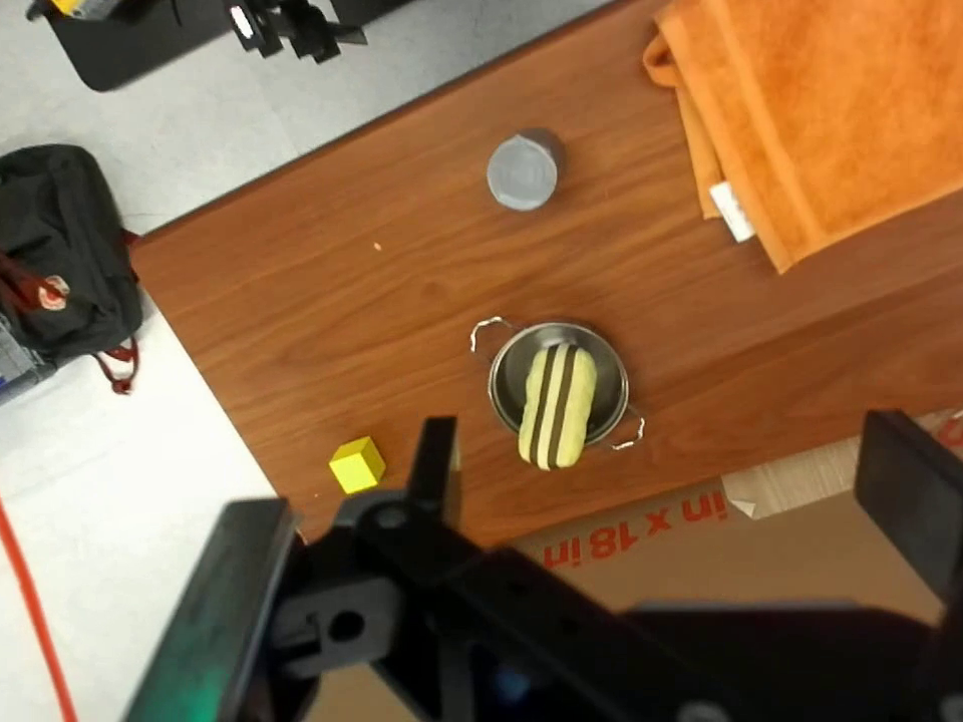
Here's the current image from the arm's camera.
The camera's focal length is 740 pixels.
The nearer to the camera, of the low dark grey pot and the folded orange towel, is the folded orange towel.
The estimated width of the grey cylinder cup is 4.4 centimetres.
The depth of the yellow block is 57.5 centimetres.
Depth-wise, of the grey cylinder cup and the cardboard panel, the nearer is the grey cylinder cup.
